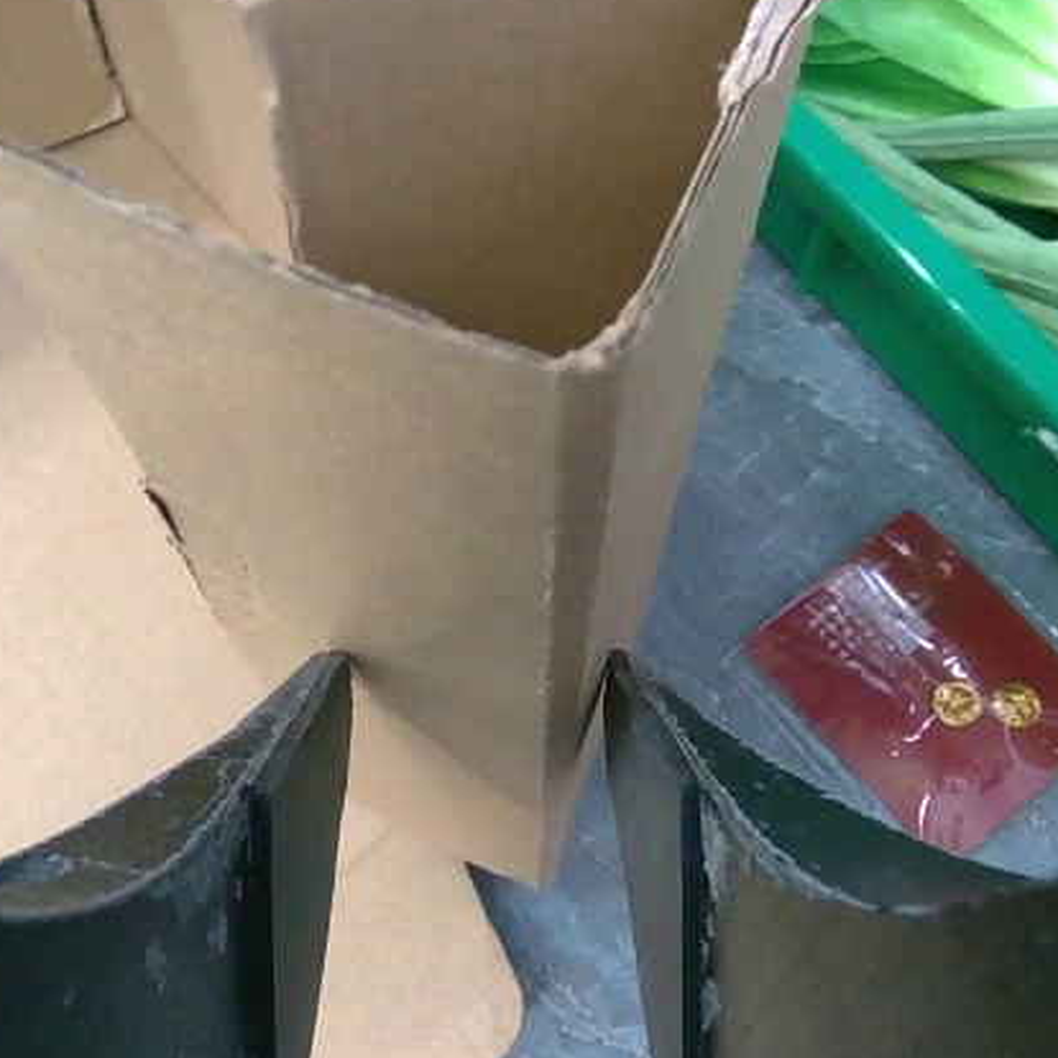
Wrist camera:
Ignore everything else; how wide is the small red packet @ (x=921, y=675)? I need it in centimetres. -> Somewhere near 7.0 cm.
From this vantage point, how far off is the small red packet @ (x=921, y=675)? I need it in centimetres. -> 24.6 cm from the camera.
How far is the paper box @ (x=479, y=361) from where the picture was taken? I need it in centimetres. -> I'd say 7.7 cm.
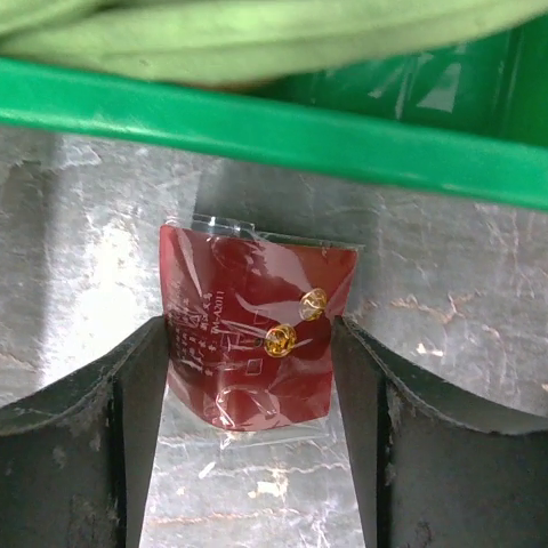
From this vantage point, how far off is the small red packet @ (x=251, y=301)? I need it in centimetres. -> 12.6 cm from the camera.
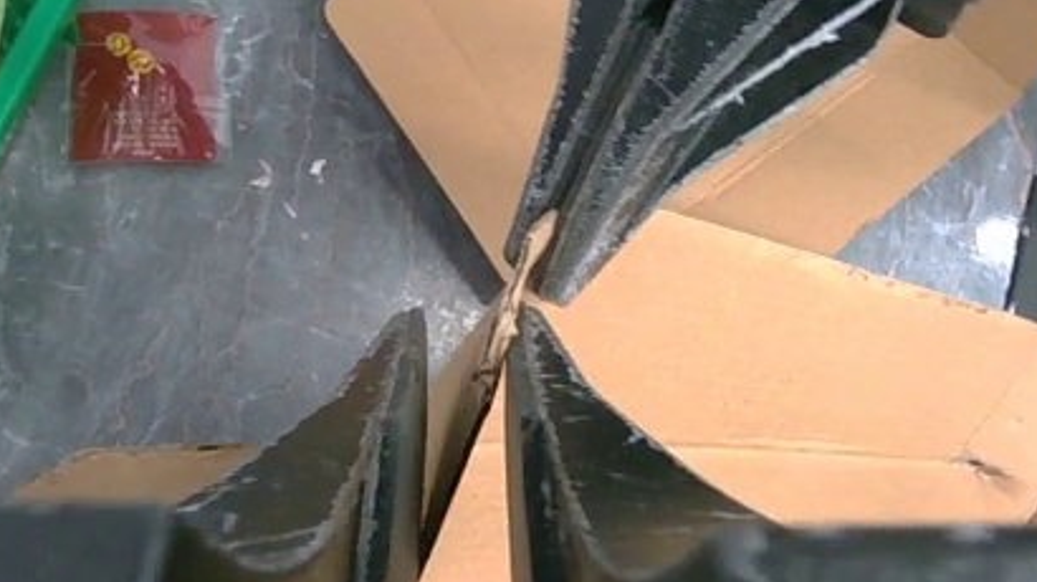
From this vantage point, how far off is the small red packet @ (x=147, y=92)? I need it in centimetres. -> 42.8 cm from the camera.
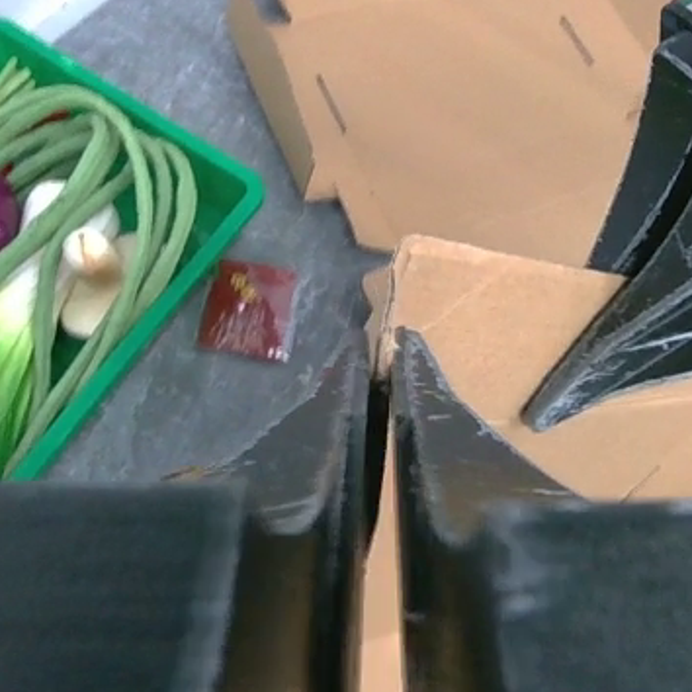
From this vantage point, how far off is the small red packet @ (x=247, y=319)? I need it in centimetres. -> 54.6 cm from the camera.
